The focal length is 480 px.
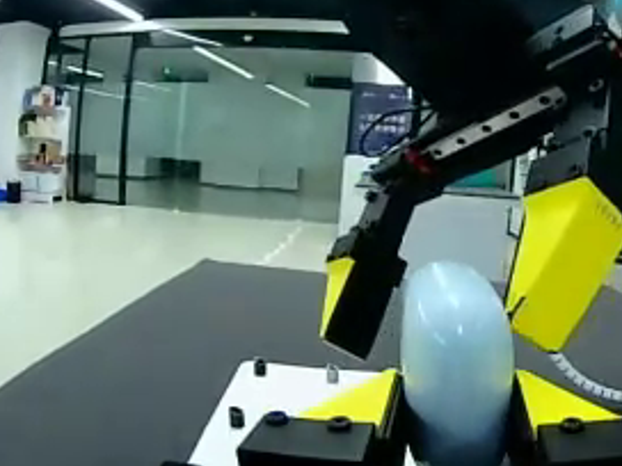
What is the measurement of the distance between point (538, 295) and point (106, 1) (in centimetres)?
530.4

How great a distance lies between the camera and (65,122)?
491.0 cm

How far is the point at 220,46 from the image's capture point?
500.7 cm

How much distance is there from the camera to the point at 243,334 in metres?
0.514

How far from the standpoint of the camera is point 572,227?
0.100m

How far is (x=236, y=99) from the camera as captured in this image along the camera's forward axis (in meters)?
5.000

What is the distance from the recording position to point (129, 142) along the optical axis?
5280 millimetres

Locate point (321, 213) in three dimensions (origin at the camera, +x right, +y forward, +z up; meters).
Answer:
(0.103, 4.870, 0.194)

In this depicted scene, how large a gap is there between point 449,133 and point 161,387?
1.043ft

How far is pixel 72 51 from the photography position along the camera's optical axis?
5.337 metres

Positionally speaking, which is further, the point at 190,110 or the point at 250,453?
the point at 190,110

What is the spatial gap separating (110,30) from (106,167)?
1541mm

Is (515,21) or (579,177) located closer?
(579,177)

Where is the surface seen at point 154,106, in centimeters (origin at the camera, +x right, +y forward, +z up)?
(-186.3, 519.6, 135.6)

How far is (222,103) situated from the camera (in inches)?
198.27

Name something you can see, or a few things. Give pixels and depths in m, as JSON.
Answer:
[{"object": "case", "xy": [460, 352], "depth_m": 0.095}]

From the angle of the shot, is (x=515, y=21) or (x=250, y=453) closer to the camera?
(x=250, y=453)

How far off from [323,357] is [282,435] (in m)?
0.384
